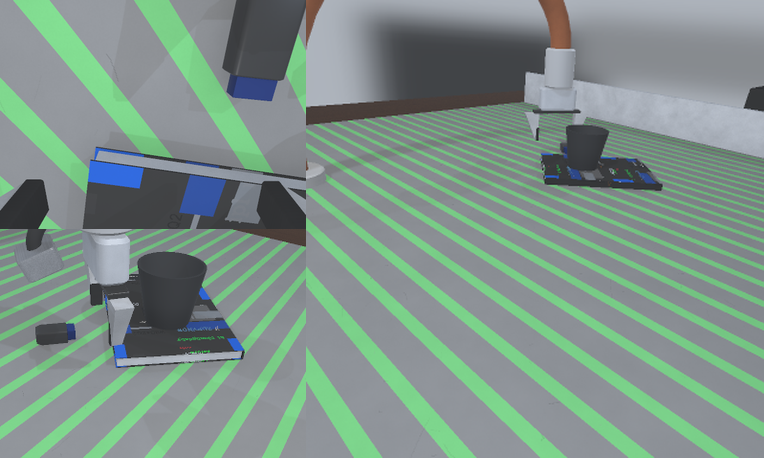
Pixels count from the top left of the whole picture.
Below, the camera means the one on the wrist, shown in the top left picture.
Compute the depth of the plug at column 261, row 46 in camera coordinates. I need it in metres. Approx. 0.094 m
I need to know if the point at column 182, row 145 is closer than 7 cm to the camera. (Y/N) N
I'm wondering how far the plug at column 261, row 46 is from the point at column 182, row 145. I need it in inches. Approx. 2.5 in
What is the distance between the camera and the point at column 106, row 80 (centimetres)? Approx. 11.5 cm
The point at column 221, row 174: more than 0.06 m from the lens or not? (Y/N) Y
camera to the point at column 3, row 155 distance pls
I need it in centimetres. Approx. 12.9 cm
